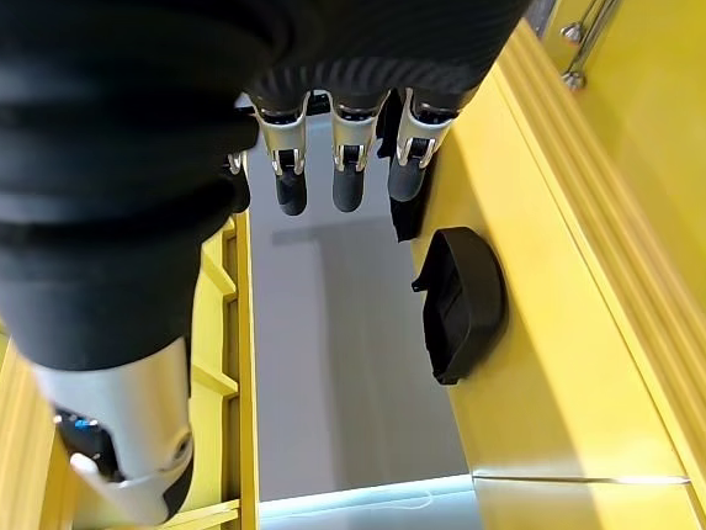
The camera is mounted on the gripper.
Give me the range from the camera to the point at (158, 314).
Depth: 63 mm.
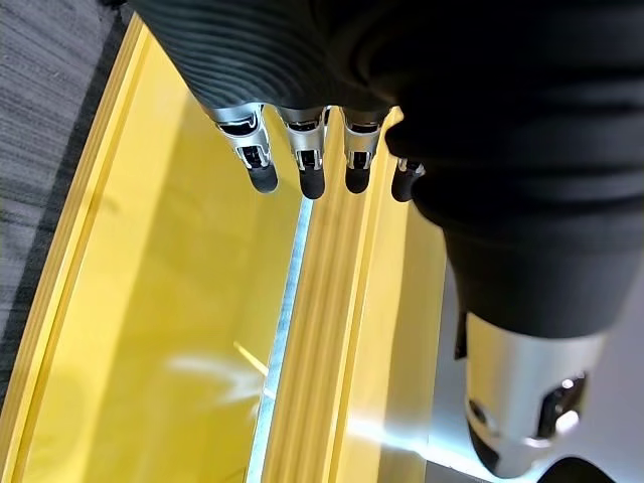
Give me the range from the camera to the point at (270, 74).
Depth: 83 mm.
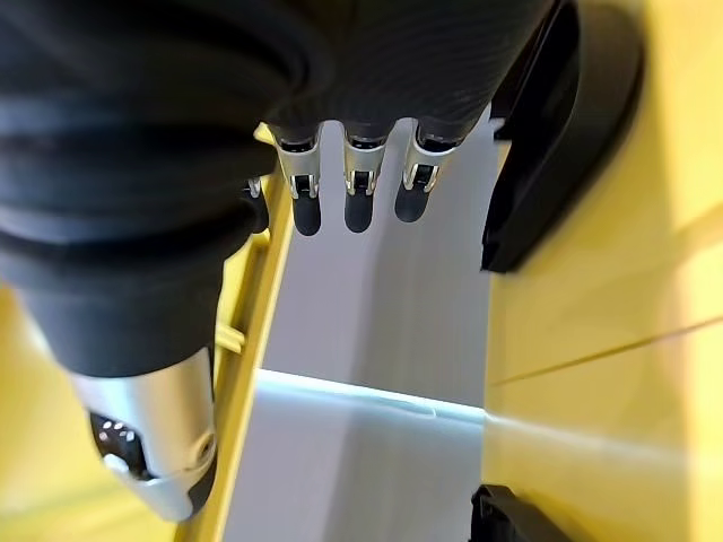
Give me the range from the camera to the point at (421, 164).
Depth: 140 mm.
